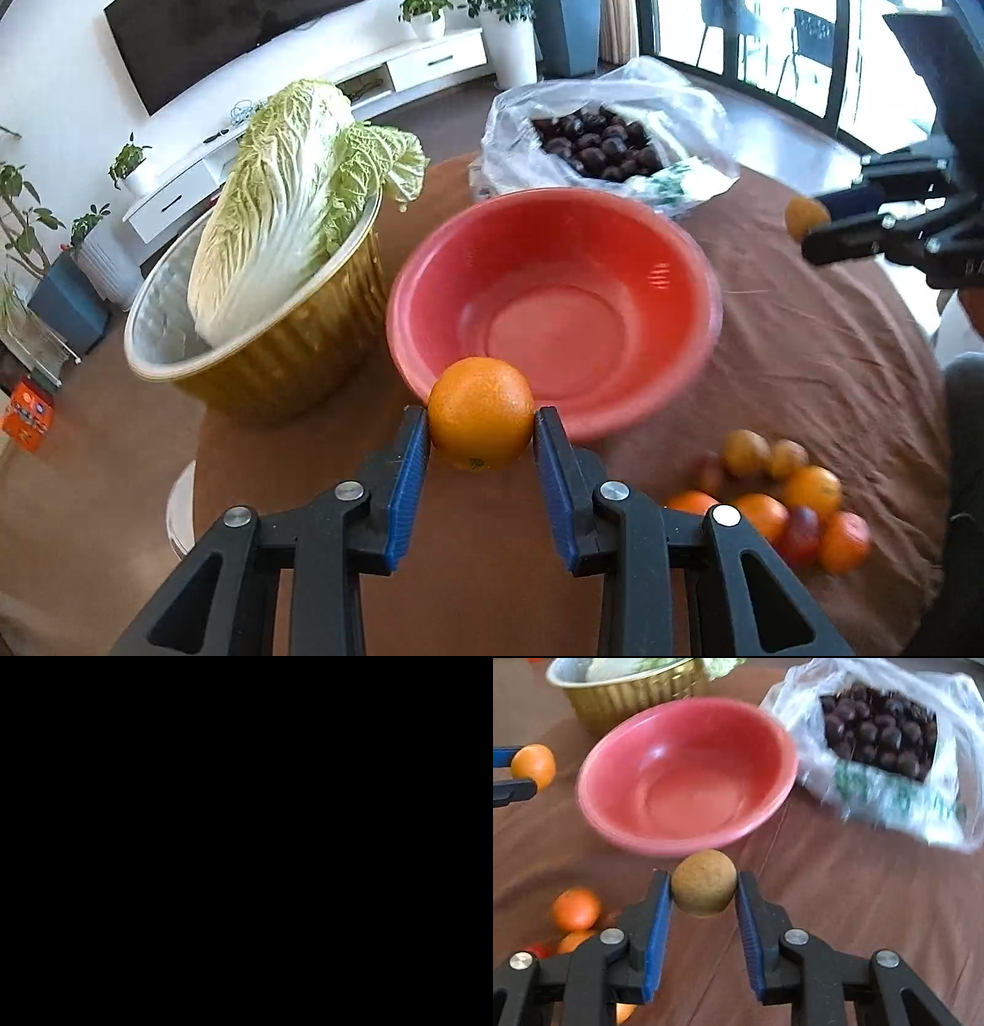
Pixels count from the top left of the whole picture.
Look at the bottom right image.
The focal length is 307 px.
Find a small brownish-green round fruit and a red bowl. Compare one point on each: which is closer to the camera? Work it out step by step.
Small brownish-green round fruit: at (704, 882), depth ≈ 10.9 cm
Red bowl: at (687, 780), depth ≈ 32.4 cm
Depths: 10.9 < 32.4
Answer: small brownish-green round fruit
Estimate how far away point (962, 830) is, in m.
0.208
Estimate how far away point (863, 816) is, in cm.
24.6
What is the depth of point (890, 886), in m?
0.212
